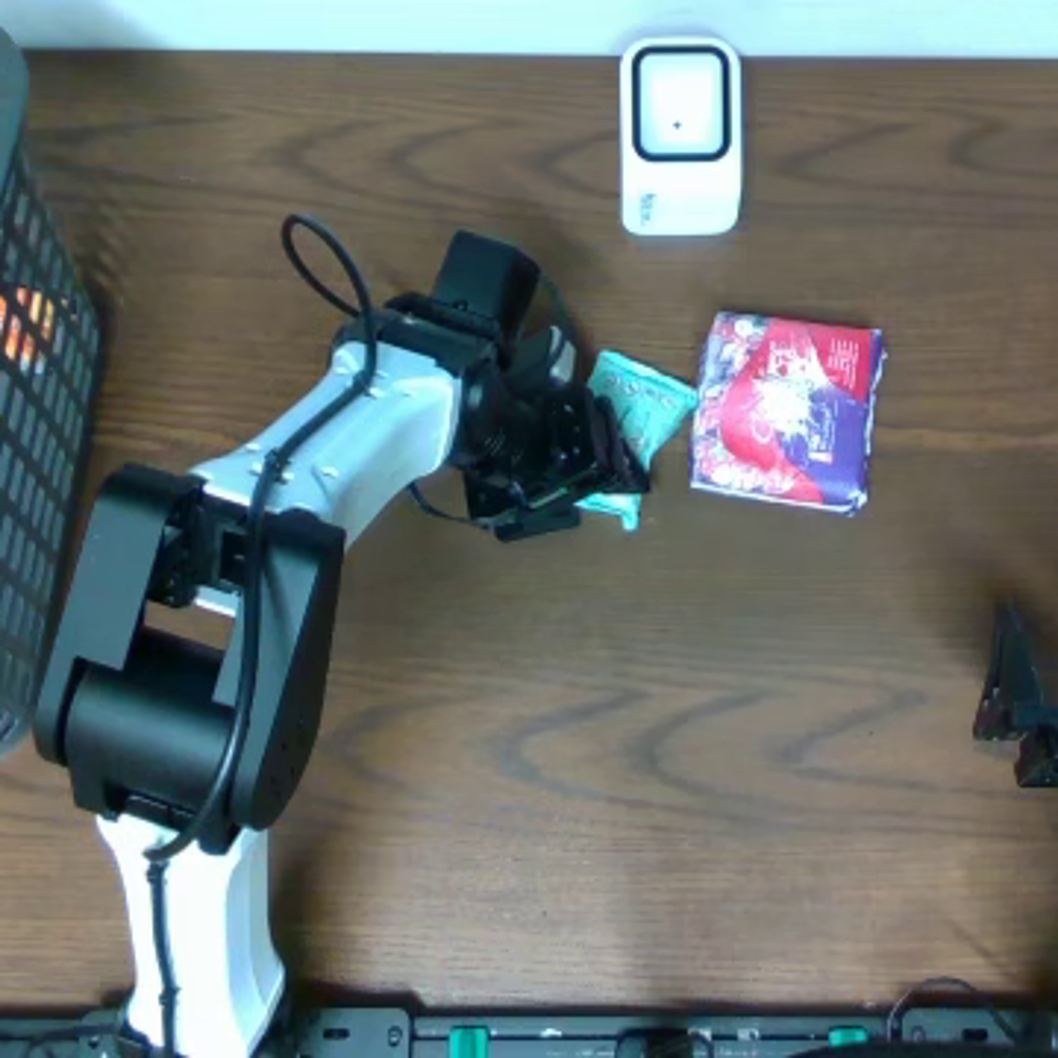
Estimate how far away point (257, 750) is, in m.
0.498
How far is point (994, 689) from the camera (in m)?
0.755
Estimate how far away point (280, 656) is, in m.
0.495
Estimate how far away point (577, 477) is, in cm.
82.0
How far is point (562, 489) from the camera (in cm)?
82.8
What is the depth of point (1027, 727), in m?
0.714
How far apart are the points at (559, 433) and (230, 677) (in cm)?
37.5
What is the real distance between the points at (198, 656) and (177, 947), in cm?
15.1
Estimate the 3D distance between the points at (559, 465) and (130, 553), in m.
0.367
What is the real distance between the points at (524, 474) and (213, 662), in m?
0.323
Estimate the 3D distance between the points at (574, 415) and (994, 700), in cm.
30.2
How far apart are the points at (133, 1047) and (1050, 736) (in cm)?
48.9
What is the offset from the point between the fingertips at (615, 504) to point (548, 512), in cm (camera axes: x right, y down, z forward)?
-4.4, 0.7, -7.5
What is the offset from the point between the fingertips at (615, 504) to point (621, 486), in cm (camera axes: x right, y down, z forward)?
0.2, -0.9, -9.1
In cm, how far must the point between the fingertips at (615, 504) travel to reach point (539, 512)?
9.2
